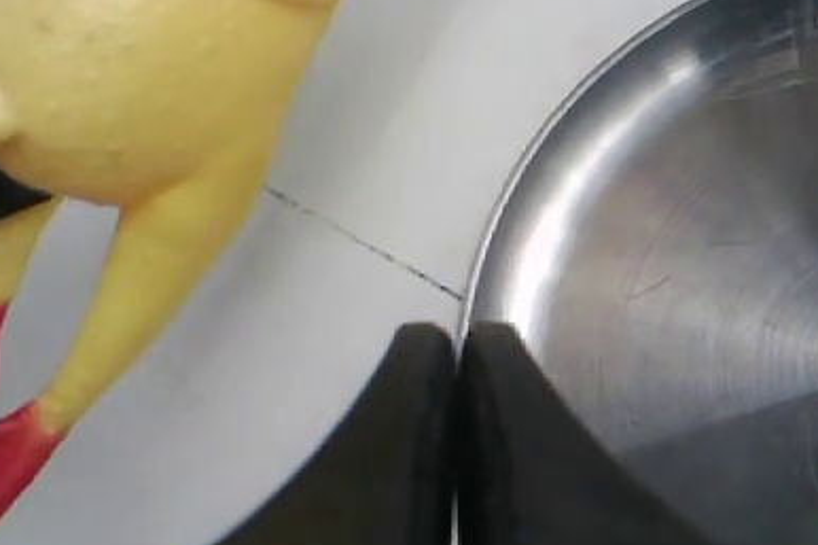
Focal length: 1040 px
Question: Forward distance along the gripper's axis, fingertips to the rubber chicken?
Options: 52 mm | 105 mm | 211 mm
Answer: 105 mm

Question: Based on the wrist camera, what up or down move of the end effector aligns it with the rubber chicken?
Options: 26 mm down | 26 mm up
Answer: 26 mm up

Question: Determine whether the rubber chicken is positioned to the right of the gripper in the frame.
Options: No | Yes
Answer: No

